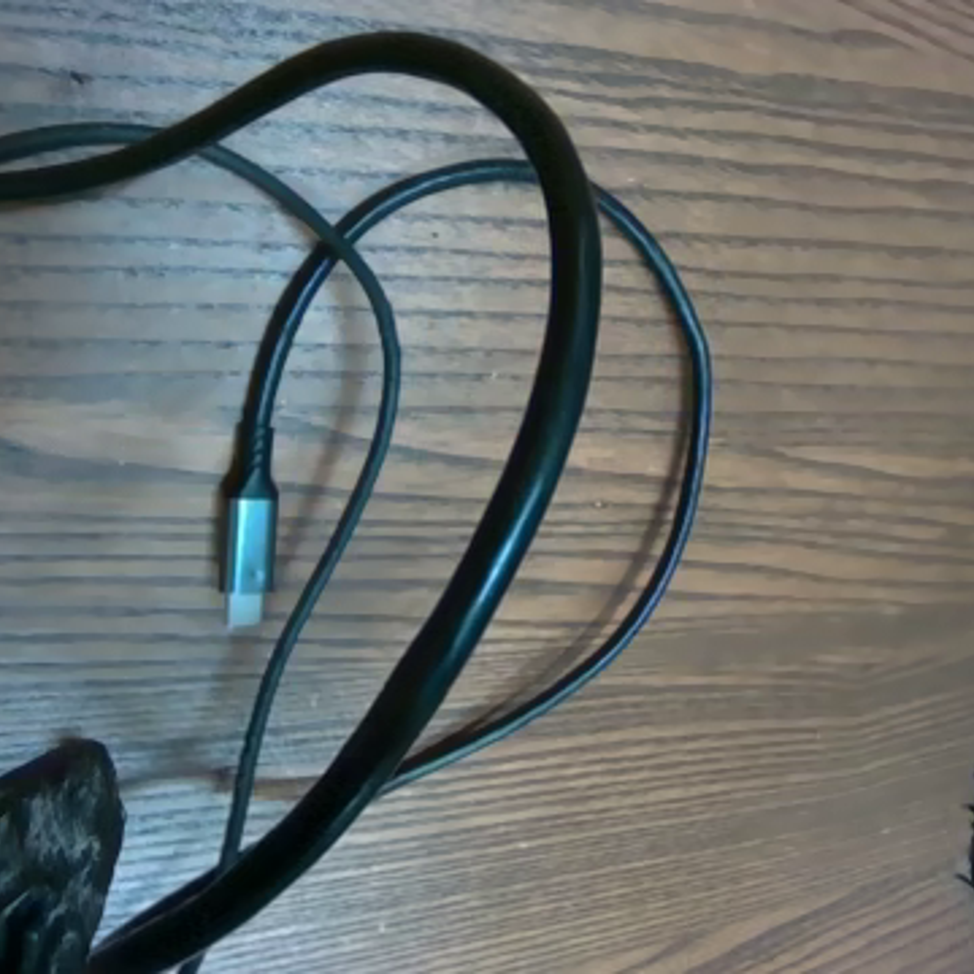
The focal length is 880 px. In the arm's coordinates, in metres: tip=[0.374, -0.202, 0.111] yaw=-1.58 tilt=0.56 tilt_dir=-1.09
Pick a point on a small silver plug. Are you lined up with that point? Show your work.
Small silver plug: at (247, 545)
Spot straight below the gripper: (296, 542)
Offset right in the image ≈ -0.011 m
Offset up in the image ≈ 0.002 m
Image right, in the arm's axes = (cos(yaw), sin(yaw)) = (cos(-1.58), sin(-1.58)) = (-0.009, -1.000)
Image up, in the arm's axes = (-sin(yaw), cos(yaw)) = (1.000, -0.009)
Move = offset right * image right + offset up * image up = -0.011 * (-0.009, -1.000) + 0.002 * (1.000, -0.009) = (0.002, 0.011) m
New position = tip + move = (0.374, -0.202) + (0.002, 0.011) = (0.376, -0.191) m
Length of the move = sqrt(0.002^2 + 0.011^2) = 0.011 m
Lined up (within 0.02 m)? 0.011 < 0.02, so yes
